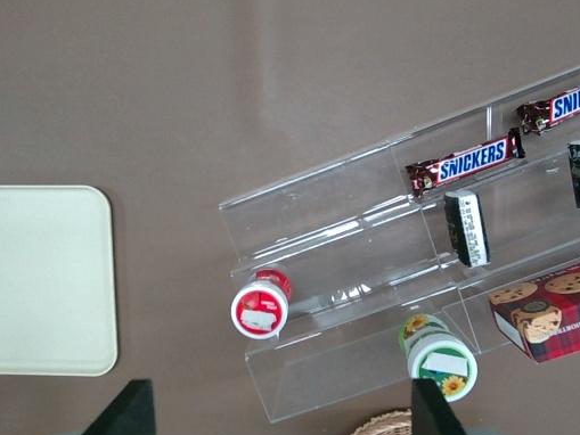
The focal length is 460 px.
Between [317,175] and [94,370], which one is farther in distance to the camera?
[94,370]

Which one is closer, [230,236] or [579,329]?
[579,329]

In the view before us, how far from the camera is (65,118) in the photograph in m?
0.601

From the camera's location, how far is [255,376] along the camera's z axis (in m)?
0.501

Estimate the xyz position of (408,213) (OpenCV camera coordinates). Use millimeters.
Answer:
(150, -5, 566)

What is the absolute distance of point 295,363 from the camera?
1.846ft

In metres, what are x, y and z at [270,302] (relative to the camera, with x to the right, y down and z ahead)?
(-0.018, 0.080, 0.423)

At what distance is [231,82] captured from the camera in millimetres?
574

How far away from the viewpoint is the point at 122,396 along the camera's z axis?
0.128 meters

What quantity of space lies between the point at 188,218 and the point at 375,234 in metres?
0.242

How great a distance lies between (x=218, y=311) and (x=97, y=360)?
7.06 inches

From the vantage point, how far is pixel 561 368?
0.565m

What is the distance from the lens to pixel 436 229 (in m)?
0.567

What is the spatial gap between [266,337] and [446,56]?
15.51 inches

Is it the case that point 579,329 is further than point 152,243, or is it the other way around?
point 152,243

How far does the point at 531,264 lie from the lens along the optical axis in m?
0.543

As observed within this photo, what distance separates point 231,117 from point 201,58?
81mm
